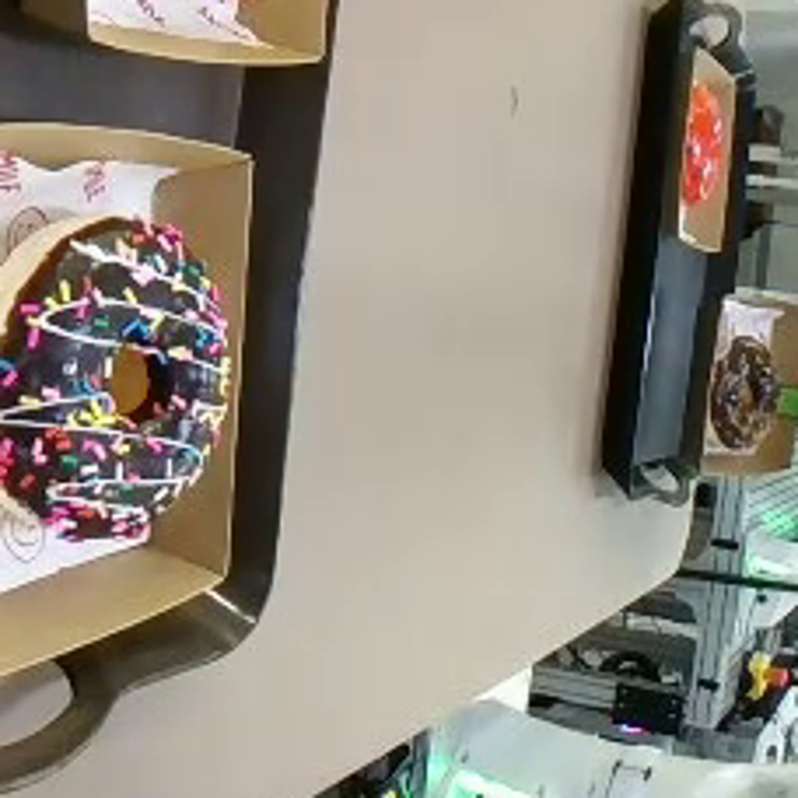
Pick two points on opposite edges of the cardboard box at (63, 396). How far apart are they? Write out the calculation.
Physical span ~ 15.0 cm
Edge pixels: (51, 657), (77, 129)
Span in the image = sqrt((77 - 51)**2 + (657 - 129)**2) = 529 px
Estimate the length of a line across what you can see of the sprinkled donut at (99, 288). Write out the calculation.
Physical span ~ 9.1 cm
Edge pixels: (94, 218), (94, 537)
Span in the image = 537 - 218 = 319 px
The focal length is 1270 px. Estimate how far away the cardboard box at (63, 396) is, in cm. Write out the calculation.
Depth = focal length * physical span / span in the image = 1270 * 15.0 / 529 = 36.0 cm
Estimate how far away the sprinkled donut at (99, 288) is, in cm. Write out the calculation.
Depth = focal length * physical span / span in the image = 1270 * 9.1 / 319 = 36.2 cm
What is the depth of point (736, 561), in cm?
277.1
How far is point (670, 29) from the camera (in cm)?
88.1
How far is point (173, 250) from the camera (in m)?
0.360
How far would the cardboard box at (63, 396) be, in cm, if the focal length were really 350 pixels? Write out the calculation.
Depth = focal length * physical span / span in the image = 350 * 15.0 / 529 = 9.9 cm
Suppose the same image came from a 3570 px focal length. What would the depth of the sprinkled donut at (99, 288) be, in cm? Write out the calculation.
Depth = focal length * physical span / span in the image = 3570 * 9.1 / 319 = 101.8 cm
